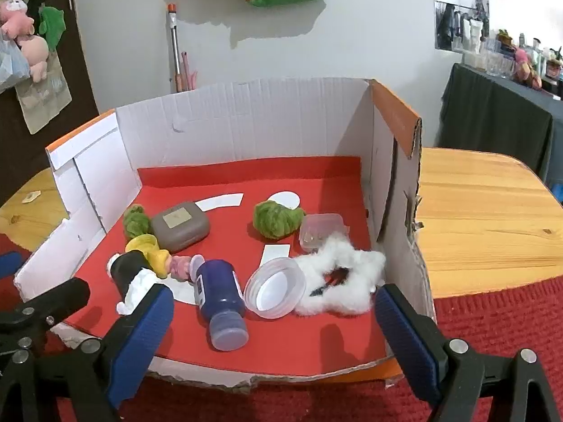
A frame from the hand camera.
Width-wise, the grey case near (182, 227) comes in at 0.05 m.
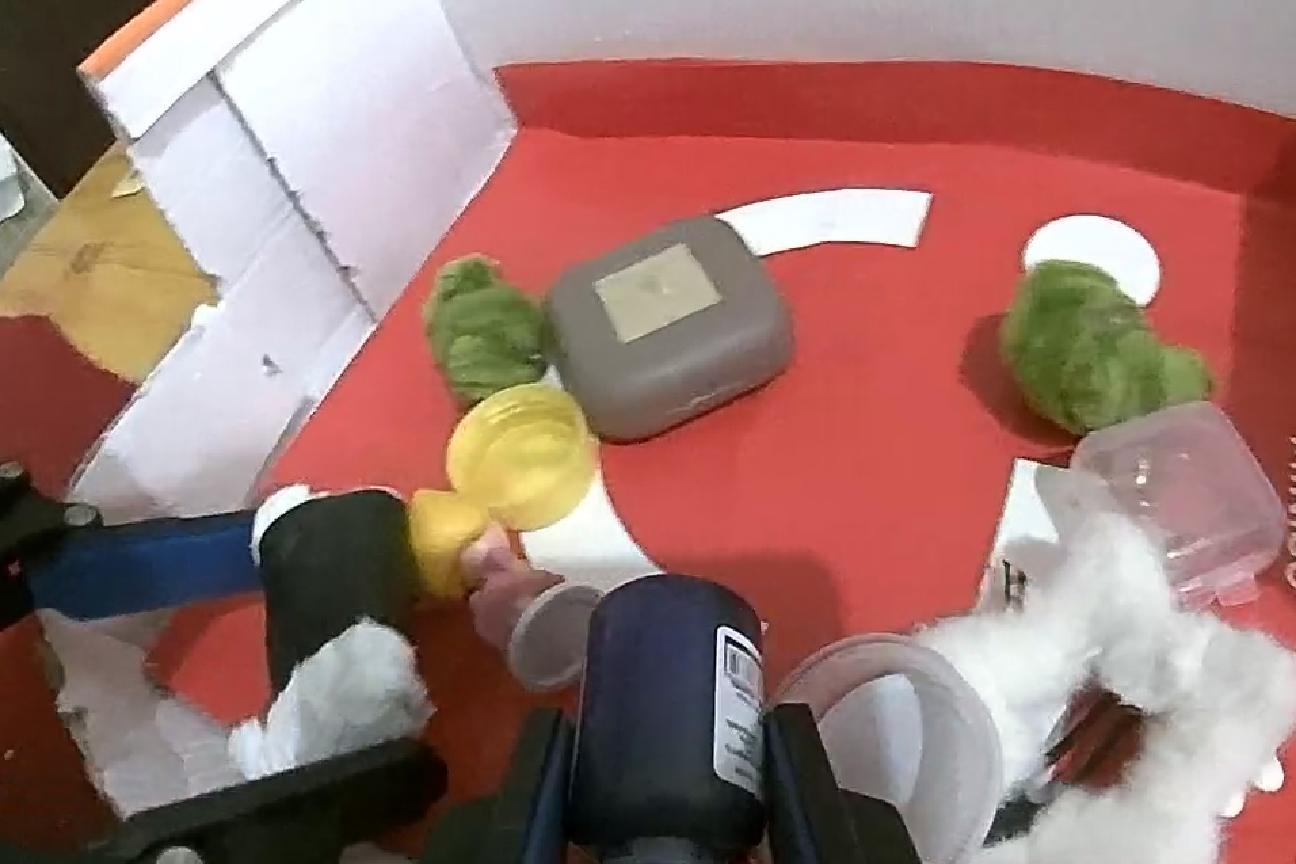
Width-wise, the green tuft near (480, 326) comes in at 0.03 m.
